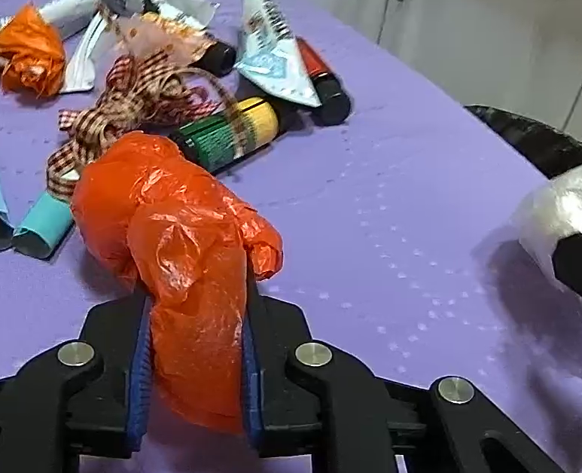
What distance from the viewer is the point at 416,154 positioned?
247 mm

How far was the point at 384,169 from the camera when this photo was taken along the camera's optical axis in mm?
232

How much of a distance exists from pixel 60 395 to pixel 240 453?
0.076 metres

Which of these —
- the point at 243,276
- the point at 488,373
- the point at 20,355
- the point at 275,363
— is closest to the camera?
the point at 275,363

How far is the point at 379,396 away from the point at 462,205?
0.556ft

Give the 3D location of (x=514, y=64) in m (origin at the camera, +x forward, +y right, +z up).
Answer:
(0.586, 0.334, 0.227)

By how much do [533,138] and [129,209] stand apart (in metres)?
0.491

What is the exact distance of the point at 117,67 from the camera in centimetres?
21.1

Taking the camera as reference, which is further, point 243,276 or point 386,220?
point 386,220

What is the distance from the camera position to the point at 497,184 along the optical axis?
244 mm

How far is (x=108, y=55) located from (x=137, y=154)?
7.19 inches

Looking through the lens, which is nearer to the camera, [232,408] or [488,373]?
[232,408]

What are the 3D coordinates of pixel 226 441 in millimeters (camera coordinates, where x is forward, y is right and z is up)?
(130, -17, -62)

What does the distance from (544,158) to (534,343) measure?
0.383 metres

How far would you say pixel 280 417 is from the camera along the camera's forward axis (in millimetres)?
74

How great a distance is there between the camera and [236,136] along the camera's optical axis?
0.667 ft

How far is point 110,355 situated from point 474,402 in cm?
6.8

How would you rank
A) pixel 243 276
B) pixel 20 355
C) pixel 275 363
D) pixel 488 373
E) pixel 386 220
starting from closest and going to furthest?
pixel 275 363 → pixel 243 276 → pixel 20 355 → pixel 488 373 → pixel 386 220

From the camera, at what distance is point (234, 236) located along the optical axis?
0.373 feet

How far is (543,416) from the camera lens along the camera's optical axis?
15.2cm

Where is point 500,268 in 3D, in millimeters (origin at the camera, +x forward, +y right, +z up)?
(200, 97, -18)

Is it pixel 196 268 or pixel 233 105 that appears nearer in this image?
pixel 196 268

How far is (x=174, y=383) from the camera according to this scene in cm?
9.8
